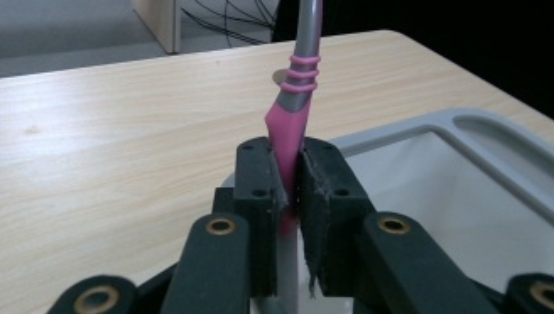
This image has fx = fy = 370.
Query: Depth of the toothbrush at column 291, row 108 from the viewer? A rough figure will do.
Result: 0.09 metres.
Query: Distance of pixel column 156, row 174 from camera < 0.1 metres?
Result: no
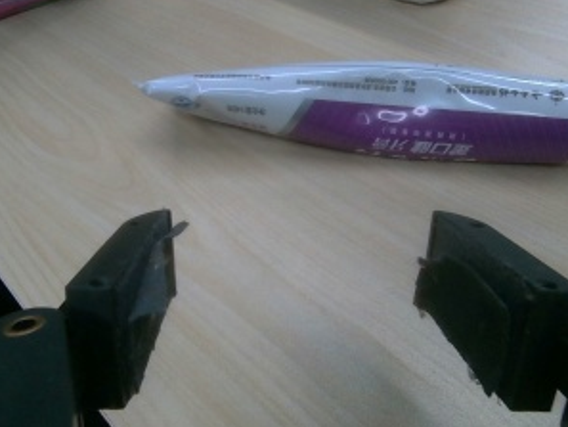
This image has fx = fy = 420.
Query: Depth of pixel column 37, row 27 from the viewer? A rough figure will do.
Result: 0.27 metres.
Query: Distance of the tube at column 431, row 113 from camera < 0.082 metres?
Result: no
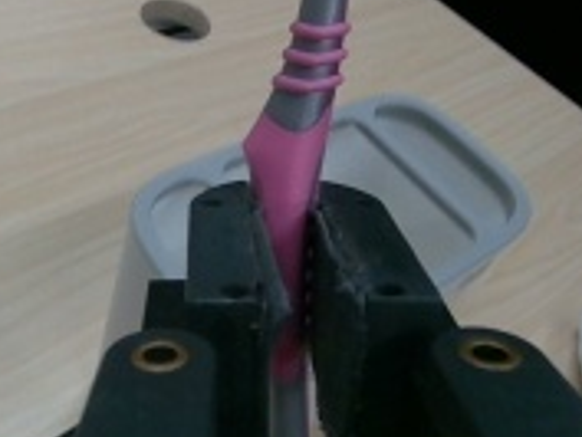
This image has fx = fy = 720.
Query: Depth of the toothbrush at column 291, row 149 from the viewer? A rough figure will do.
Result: 0.09 metres.
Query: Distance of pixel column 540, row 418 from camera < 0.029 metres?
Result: no
